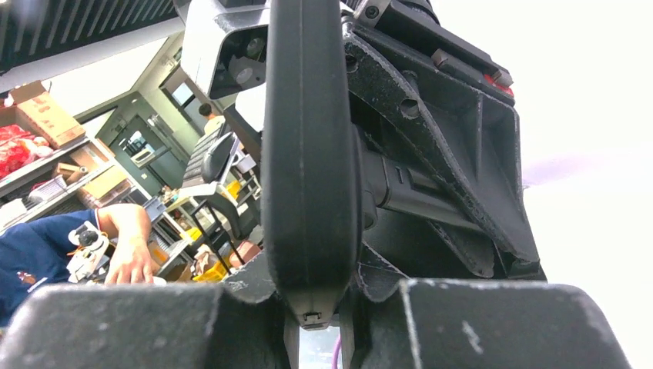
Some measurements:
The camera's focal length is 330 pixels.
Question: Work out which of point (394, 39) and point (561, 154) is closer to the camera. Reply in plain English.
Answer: Going with point (394, 39).

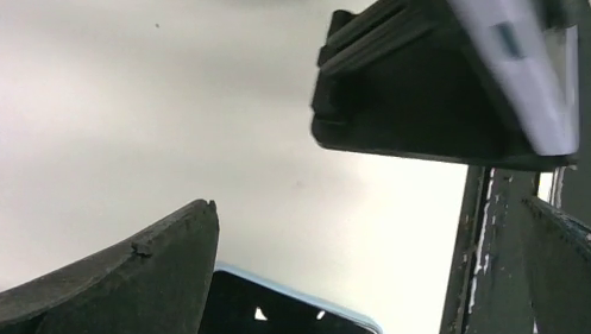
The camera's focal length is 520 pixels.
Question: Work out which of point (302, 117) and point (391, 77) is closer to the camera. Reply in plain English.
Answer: Going with point (391, 77).

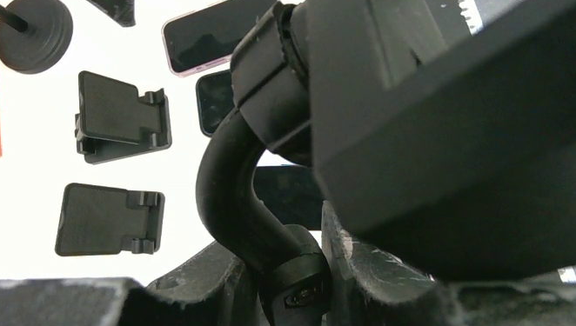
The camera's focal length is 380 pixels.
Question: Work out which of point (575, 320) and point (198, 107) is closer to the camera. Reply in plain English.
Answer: Going with point (575, 320).

